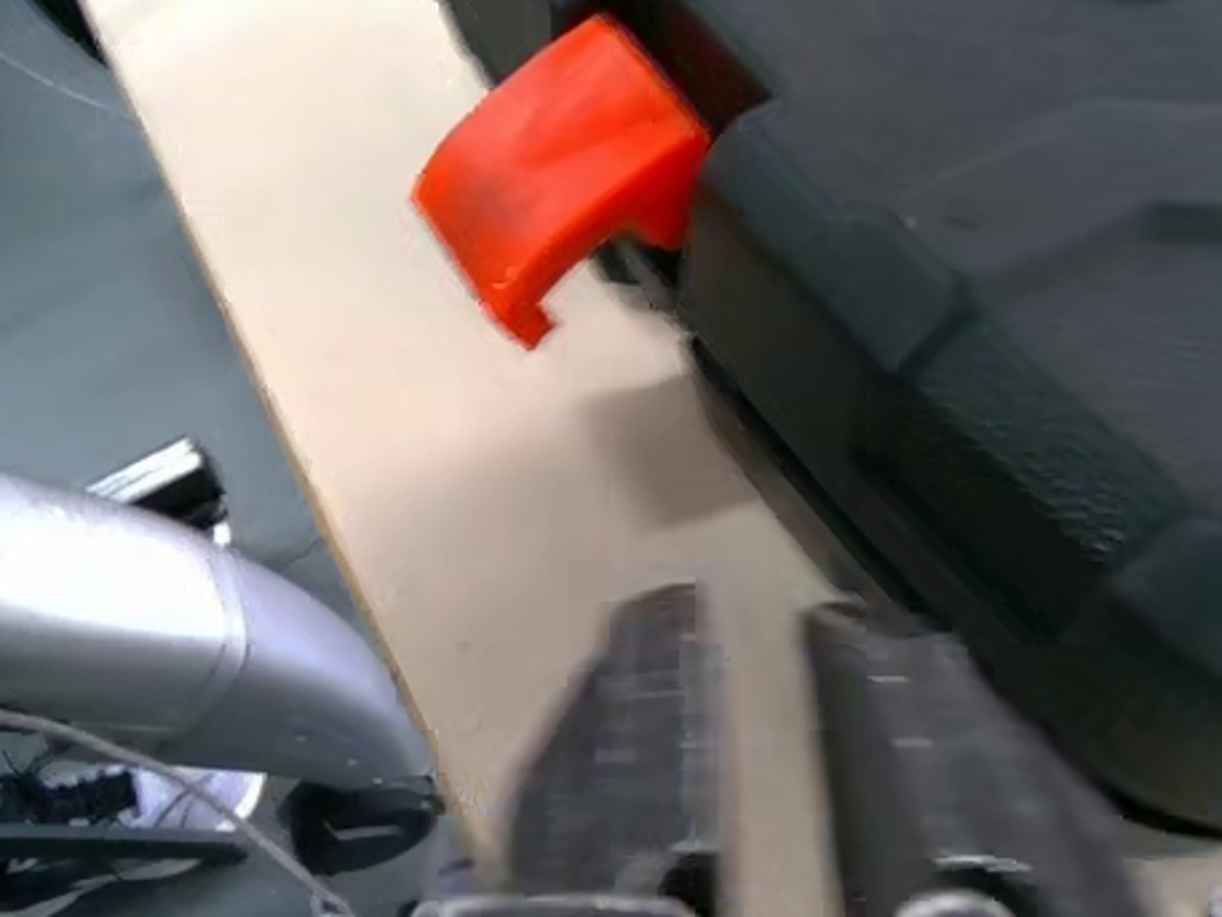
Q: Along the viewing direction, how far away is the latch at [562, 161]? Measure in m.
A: 0.137
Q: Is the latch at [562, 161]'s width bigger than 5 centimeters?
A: no
